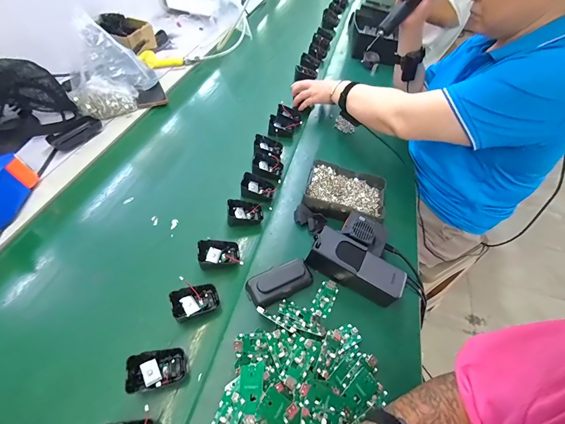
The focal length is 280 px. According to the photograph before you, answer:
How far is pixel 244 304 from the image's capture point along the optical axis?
0.44m

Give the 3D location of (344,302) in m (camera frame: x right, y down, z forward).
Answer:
(0.102, 0.150, 0.462)

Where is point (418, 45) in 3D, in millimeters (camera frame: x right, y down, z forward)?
(337, -412, 694)

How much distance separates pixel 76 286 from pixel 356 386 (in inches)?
24.45

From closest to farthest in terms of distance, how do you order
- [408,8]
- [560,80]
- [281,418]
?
1. [281,418]
2. [560,80]
3. [408,8]

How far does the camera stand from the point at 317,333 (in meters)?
0.41

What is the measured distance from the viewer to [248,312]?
434 mm

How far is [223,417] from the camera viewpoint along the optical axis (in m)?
0.34

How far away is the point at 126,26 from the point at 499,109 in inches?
39.89

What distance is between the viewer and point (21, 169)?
0.52 metres

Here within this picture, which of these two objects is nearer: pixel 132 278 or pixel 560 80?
pixel 560 80

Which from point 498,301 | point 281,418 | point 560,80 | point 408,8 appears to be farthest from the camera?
point 498,301

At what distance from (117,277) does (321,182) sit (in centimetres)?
55.3

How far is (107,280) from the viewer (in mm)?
684

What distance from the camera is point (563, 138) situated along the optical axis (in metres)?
0.52

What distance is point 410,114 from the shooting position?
0.56 metres

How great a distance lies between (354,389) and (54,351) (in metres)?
0.61

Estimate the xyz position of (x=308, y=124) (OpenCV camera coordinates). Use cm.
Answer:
(7.4, -24.5, 78.2)

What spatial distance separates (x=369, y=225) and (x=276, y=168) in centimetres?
24.6

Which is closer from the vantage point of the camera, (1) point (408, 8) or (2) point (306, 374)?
(2) point (306, 374)

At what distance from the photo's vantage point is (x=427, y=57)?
1394 millimetres

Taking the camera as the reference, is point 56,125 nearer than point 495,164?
No

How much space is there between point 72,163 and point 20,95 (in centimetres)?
23.4
